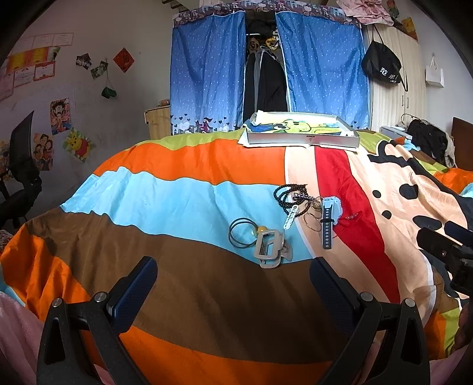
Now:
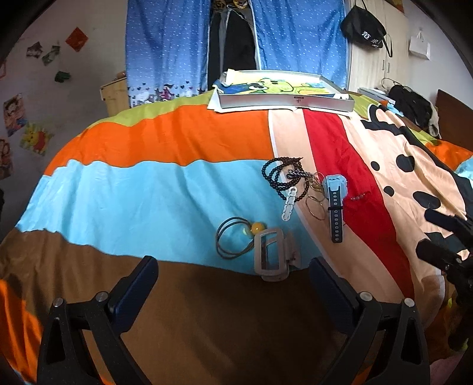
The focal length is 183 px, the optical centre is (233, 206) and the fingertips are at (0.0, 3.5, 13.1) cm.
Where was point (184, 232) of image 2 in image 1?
[207, 226]
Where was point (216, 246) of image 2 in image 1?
[229, 235]
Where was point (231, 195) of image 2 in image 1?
[247, 208]
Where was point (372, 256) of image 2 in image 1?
[359, 264]
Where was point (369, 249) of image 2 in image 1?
[357, 257]
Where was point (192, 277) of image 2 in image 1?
[208, 252]
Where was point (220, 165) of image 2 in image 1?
[242, 187]
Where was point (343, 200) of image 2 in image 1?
[338, 219]
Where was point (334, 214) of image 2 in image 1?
[325, 226]
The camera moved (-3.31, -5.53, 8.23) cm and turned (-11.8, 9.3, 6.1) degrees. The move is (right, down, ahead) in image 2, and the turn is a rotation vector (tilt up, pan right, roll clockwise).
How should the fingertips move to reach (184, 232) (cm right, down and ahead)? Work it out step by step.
Same point in image 1: (207, 226)
Lens distortion: small
Corrected for the turn = (207, 226) rotated by (11.8, -9.3, -6.1) degrees = (176, 193)
Parallax in y = 193 - 232 = -39 px
Pixels from centre = 193 - 206 = -13 px
Depth = (focal length * move down - pixels from centre * move ahead) / parallax = (183 * (-5.53) - (-13) * 8.23) / (-39) = (-1011.99 - (-106.99)) / (-39) = -905 / (-39) = 23.2 cm
Right of the camera ≈ -6.5 cm
Down from the camera ≈ 3.5 cm
Offset = (right, down, depth) - fingertips = (-6.5, 3.5, 23.2) - (0.0, 3.5, 13.1) = (-6.5, 0.0, 10.1) cm
Between the fingers? no
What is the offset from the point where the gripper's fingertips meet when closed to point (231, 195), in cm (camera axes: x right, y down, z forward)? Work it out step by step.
Same point in image 1: (247, 208)
Lens distortion: small
Corrected for the turn = (247, 208) rotated by (11.8, -9.3, -6.1) degrees = (215, 170)
Parallax in y = 170 - 195 = -25 px
Pixels from centre = 170 - 206 = -36 px
Depth = (focal length * move down - pixels from centre * move ahead) / parallax = (183 * (-5.53) - (-36) * 8.23) / (-25) = (-1011.99 - (-296.28)) / (-25) = -715.71 / (-25) = 28.6 cm
Right of the camera = (x - centre x) * depth / focal length = (231 - 233) * 28.6 / 183 = -0.3 cm
Down from the camera = (y - centre y) * depth / focal length = (195 - 206) * 28.6 / 183 = -1.7 cm
Offset = (right, down, depth) - fingertips = (-0.3, -1.7, 28.6) - (0.0, 3.5, 13.1) = (-0.3, -5.2, 15.5) cm
Between the fingers? no
